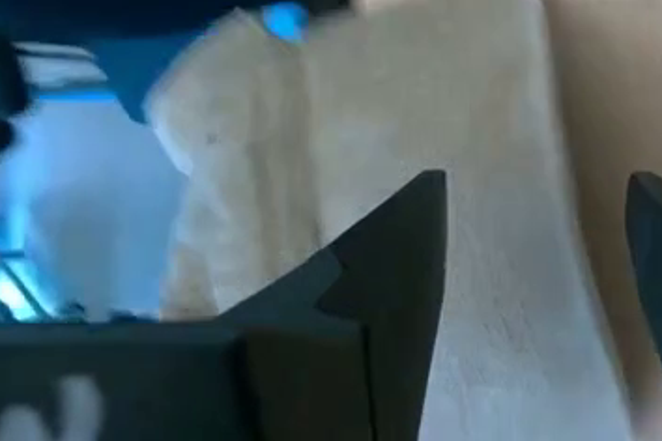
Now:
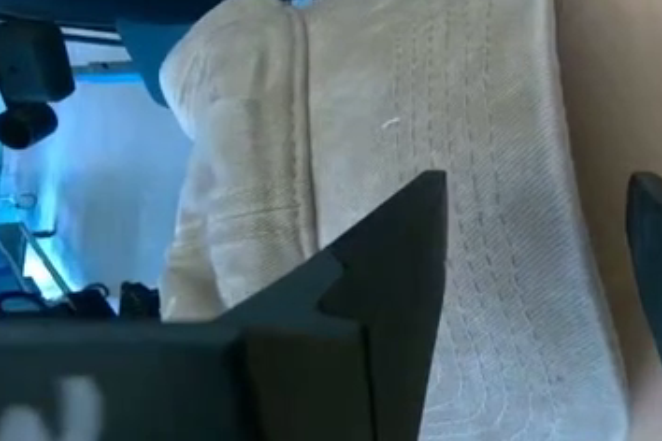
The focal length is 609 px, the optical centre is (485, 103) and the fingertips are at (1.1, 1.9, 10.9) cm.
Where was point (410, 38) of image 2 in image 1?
[412, 84]
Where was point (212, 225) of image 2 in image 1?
[212, 262]
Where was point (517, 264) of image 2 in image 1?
[526, 300]
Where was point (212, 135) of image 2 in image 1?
[211, 174]
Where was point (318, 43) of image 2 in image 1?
[316, 83]
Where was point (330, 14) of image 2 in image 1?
[326, 53]
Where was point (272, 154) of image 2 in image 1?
[275, 194]
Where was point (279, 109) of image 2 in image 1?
[281, 152]
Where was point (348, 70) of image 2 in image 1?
[351, 113]
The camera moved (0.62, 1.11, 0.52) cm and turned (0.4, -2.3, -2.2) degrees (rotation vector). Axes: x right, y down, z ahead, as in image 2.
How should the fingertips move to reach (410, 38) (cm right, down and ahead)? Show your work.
Match in image 1: (412, 84)
Lens distortion: small
With the camera's turn undone = (412, 84) rotated by (-0.4, 2.3, 2.2) degrees = (437, 86)
Disparity in y = 86 − 38 = 48 px
Pixels from centre = 86 − 103 = -17 px
Depth = (focal length × move down − pixels from centre × move ahead) / disparity = (609 × 1.11 − (-17) × 0.52) / 48 = (675.99 − (-8.84)) / 48 = 684.83 / 48 = 14.3 cm
Right of the camera = (x − centre x) × depth / focal length = (410 − 485) × 14.3 / 609 = -1.8 cm
Down from the camera = (y − centre y) × depth / focal length = (38 − 103) × 14.3 / 609 = -1.5 cm
Offset = (right, down, depth) − fingertips = (-1.8, -1.5, 14.3) − (1.1, 1.9, 10.9) = (-2.9, -3.4, 3.4) cm
Between the fingers? no
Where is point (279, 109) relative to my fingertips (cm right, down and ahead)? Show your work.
Match in image 1: (281, 152)
Lens distortion: small
With the camera's turn undone = (281, 152) rotated by (-0.4, 2.3, 2.2) degrees = (306, 148)
Disparity in y = 148 − 109 = 39 px
Pixels from centre = 148 − 103 = 45 px
Depth = (focal length × move down − pixels from centre × move ahead) / disparity = (609 × 1.11 − 45 × 0.52) / 39 = (675.99 − 23.4) / 39 = 652.59 / 39 = 16.7 cm
Right of the camera = (x − centre x) × depth / focal length = (279 − 485) × 16.7 / 609 = -5.6 cm
Down from the camera = (y − centre y) × depth / focal length = (109 − 103) × 16.7 / 609 = 0.2 cm
Offset = (right, down, depth) − fingertips = (-5.6, 0.2, 16.7) − (1.1, 1.9, 10.9) = (-6.7, -1.7, 5.8) cm
Between the fingers? no
